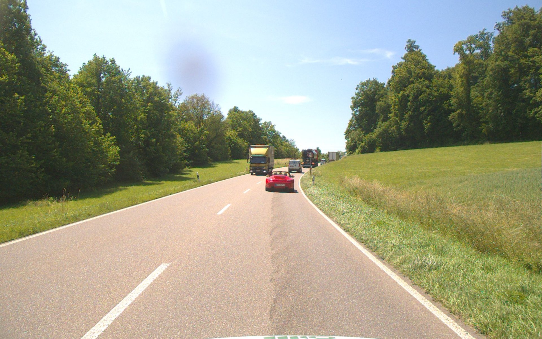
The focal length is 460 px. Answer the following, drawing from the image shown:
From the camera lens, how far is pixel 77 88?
176ft

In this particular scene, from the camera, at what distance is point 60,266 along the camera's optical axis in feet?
23.5

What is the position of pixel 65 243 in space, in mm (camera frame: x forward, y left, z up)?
(9197, 4241, -1482)

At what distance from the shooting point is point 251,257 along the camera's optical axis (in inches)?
309

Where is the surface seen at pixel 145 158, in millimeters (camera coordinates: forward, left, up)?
(69933, 19971, 1221)

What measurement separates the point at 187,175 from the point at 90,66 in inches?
861

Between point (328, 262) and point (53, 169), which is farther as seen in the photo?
point (53, 169)

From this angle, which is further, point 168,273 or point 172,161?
point 172,161

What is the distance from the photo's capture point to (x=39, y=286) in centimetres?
593

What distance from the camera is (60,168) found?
45005 millimetres

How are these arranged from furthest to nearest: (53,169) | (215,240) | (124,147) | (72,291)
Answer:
(124,147), (53,169), (215,240), (72,291)

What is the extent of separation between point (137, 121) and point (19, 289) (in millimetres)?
65613

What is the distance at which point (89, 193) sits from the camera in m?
51.0

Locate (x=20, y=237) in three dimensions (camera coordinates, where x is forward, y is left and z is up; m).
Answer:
(9.93, 5.55, -1.48)

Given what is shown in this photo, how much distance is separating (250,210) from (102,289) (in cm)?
1090

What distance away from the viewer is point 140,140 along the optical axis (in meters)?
68.1

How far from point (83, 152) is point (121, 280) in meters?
47.3

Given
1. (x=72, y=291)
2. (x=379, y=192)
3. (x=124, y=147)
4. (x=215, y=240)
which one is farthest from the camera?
(x=124, y=147)

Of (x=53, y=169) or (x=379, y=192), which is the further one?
(x=53, y=169)

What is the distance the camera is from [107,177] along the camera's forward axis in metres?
57.2

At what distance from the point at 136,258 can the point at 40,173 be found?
3421cm

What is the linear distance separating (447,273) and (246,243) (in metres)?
4.32

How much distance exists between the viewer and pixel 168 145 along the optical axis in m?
70.0
